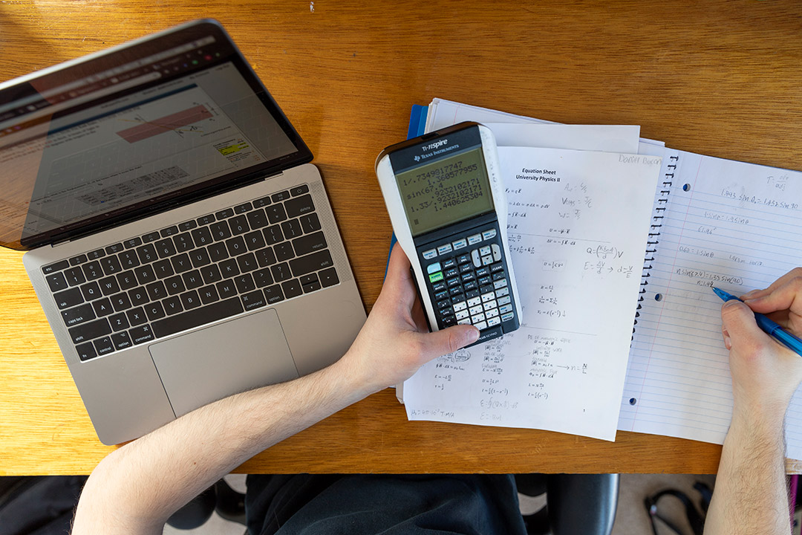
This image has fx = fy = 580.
Calculate the distance from the laptop keyboard at column 191, row 273 to the keyboard key at column 197, row 316.
roughly 0.044 m
For a two-finger grasp, how wide is the graphing calculator?
roughly 0.101 m
What would the laptop trackpad measure tip to tip?
roughly 0.131 m
What would the laptop keyboard measure tip to tip?
roughly 0.266 m
how long is the graphing calculator actually, not in the image
roughly 0.195 m
Estimate how far from the lens the laptop keyboard is.
roughly 0.565 m
Please estimate the real-world length of the printed equation sheet, taking its longest visible dimension.
roughly 0.288 m
Need depth of the laptop trackpad from the camera.
roughly 0.580 m
